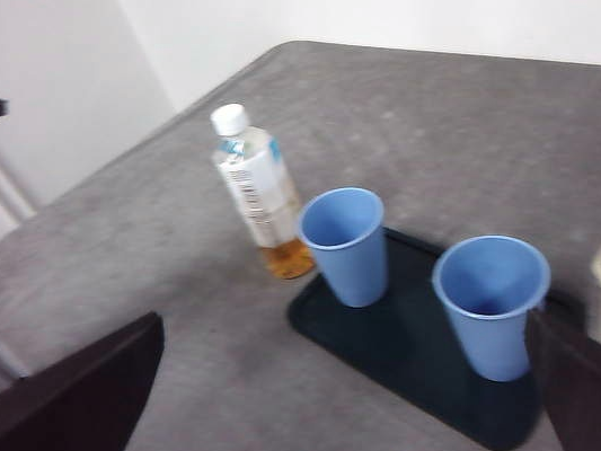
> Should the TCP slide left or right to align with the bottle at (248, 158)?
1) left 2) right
1) left
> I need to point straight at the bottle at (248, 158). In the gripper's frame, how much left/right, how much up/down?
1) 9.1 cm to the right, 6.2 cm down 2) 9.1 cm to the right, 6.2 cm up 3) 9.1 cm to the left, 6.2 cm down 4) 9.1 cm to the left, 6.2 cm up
3) 9.1 cm to the left, 6.2 cm down
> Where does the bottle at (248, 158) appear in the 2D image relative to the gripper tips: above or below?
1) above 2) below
1) above
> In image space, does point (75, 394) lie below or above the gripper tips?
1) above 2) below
2) below
